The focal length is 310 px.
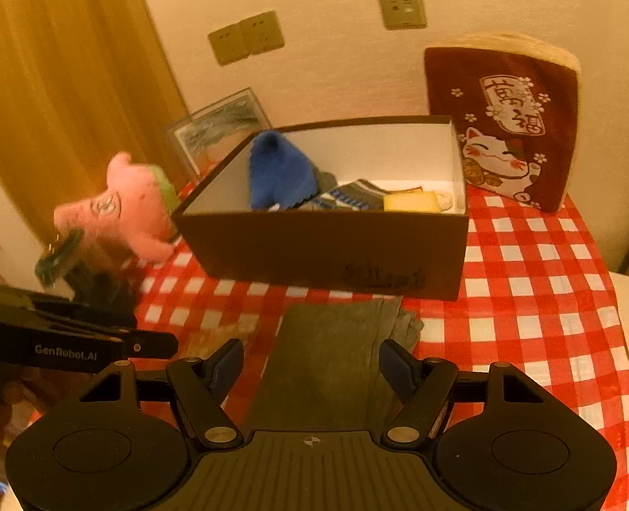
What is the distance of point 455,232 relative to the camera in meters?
0.251

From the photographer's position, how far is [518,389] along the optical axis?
0.069 metres

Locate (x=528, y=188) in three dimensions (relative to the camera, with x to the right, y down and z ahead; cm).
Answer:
(31.1, -10.1, 36.7)

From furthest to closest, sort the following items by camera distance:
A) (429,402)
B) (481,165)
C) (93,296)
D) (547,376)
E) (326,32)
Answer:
(326,32) > (481,165) > (93,296) > (547,376) > (429,402)

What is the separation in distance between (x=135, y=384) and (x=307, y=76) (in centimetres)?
67.7

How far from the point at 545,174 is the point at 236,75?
65.2 cm

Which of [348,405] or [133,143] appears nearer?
[348,405]

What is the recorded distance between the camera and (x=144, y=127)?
577mm

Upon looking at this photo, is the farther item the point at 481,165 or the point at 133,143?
the point at 133,143

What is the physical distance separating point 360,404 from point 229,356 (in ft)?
0.619

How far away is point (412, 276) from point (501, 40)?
37.9 cm

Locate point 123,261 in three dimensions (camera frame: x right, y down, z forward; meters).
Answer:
(-0.384, 0.007, 0.542)

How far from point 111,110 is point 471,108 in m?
0.648

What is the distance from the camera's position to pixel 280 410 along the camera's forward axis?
0.880ft

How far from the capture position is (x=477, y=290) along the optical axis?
1.036ft

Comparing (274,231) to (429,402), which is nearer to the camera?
(429,402)

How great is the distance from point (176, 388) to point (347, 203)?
0.379 meters

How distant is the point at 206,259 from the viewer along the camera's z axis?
40.9 cm

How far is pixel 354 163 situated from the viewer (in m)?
0.503

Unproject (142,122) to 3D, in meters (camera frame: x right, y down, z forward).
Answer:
(-0.379, -0.301, 0.570)

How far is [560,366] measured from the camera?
8.69 inches

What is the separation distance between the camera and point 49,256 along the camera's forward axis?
0.311 m

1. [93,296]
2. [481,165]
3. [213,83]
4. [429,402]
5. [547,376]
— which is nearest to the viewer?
[429,402]
